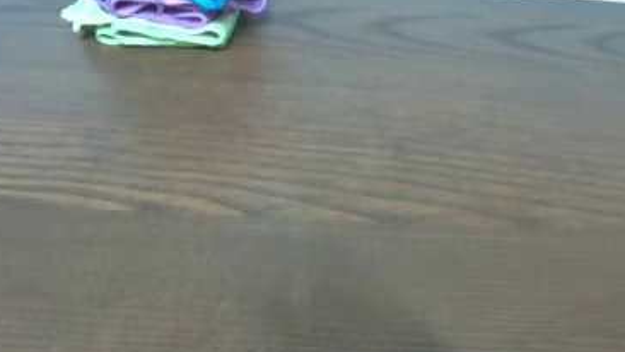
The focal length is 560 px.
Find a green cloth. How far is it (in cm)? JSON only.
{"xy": [120, 31], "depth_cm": 43.2}
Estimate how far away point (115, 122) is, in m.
0.37
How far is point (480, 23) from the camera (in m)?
0.52
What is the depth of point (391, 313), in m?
0.28
